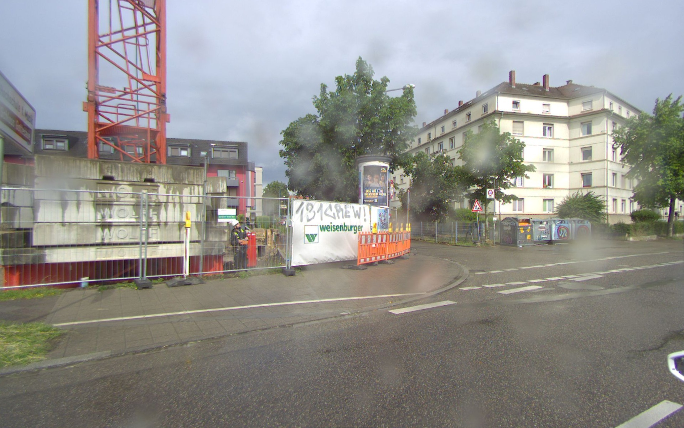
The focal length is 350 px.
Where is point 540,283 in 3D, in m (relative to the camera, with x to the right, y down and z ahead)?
(4.42, 1.45, 7.91)

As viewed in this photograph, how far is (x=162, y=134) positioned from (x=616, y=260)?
51.6 feet

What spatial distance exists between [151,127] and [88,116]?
5.29ft

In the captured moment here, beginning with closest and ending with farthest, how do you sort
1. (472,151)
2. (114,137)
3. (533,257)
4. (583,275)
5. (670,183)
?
(583,275)
(114,137)
(533,257)
(472,151)
(670,183)

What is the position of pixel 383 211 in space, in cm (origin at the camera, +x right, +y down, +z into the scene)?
(166, -20, 1508)

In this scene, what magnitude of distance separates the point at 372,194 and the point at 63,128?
5591 centimetres

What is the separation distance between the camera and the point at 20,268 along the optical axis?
843 centimetres

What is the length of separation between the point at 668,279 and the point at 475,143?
17681 mm

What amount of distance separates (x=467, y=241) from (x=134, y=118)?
19896mm

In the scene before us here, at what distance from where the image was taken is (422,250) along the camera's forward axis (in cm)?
1733

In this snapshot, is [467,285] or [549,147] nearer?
[467,285]

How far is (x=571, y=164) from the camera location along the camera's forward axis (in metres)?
43.8

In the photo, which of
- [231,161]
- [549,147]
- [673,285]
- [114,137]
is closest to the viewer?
[673,285]

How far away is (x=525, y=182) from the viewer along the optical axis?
42.9 metres

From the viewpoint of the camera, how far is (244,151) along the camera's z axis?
181 ft

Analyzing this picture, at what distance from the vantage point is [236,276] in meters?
8.92

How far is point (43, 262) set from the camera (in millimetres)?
8923

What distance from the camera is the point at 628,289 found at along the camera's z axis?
7385mm

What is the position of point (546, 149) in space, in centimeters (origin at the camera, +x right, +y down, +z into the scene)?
(2723, -866, 4730)

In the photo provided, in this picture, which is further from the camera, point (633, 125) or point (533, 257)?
point (633, 125)

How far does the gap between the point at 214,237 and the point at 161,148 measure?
130 inches

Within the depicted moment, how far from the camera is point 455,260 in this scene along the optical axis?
12.9m
